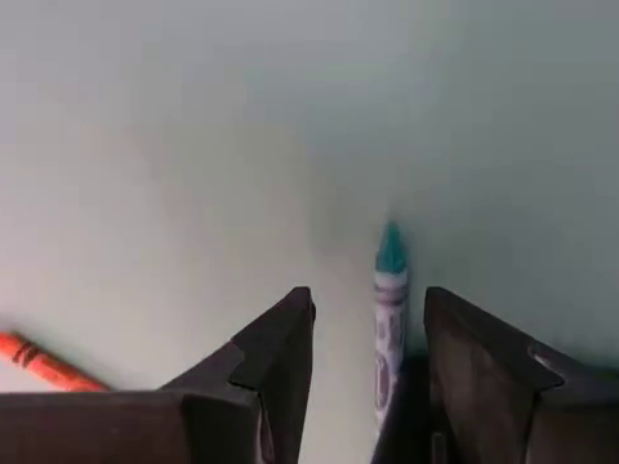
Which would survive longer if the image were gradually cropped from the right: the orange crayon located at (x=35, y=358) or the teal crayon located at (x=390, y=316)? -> The orange crayon
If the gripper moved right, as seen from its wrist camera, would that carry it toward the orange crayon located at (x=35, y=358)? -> No
